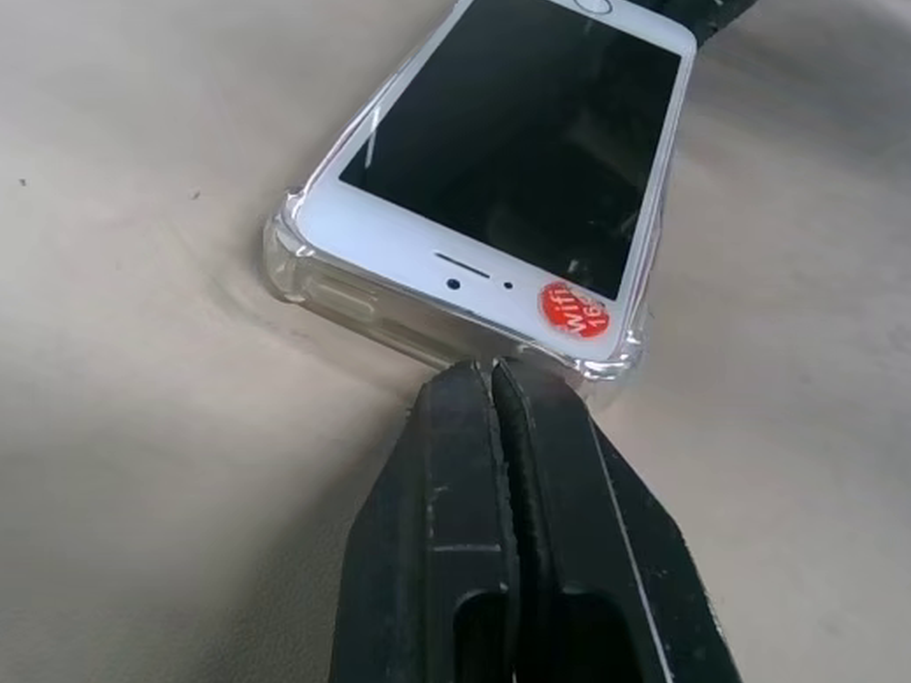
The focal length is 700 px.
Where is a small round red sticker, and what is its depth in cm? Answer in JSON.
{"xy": [571, 311], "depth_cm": 11.4}
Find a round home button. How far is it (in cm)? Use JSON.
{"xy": [590, 2], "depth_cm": 17.5}
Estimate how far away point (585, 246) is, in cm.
12.2
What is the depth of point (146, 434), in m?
0.093
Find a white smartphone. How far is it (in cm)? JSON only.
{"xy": [516, 213], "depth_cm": 12.1}
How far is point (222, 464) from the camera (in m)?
0.094
